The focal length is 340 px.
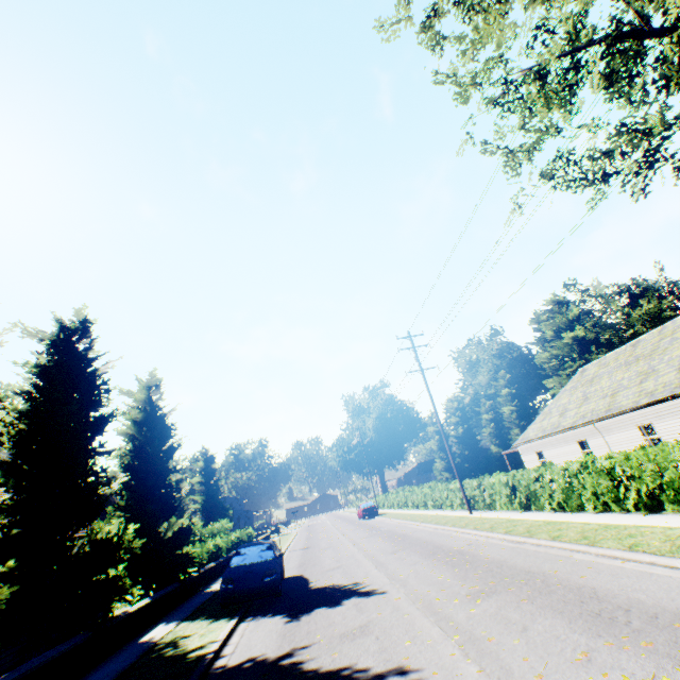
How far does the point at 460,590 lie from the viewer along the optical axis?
7.67 metres

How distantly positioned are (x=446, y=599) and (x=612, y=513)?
7.52 metres

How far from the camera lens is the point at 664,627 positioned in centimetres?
443

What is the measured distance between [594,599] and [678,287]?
286 ft

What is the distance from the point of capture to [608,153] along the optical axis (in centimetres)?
1323

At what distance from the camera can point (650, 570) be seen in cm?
631

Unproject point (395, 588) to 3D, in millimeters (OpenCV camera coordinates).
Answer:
(1486, 6607, 9055)

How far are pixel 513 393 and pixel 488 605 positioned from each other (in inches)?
2274

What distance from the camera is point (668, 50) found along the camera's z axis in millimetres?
10922

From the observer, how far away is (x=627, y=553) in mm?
7113

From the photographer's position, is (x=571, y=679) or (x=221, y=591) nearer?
(x=571, y=679)

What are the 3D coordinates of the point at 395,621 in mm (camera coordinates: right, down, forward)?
(1118, 5634, 6816)

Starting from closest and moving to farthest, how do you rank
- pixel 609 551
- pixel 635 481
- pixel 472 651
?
pixel 472 651 < pixel 609 551 < pixel 635 481

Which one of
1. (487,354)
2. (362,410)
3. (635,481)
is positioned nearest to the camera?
(635,481)

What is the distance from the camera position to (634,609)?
5051mm

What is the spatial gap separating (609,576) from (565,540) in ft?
10.1

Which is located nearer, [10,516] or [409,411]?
[10,516]

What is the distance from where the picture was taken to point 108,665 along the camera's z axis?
26.7 feet

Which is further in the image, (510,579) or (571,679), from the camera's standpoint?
(510,579)

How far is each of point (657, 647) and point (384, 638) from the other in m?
4.04

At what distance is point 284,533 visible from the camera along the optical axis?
154 ft

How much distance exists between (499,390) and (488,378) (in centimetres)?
827

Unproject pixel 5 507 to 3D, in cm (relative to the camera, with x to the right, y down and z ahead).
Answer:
(-914, 458, 930)
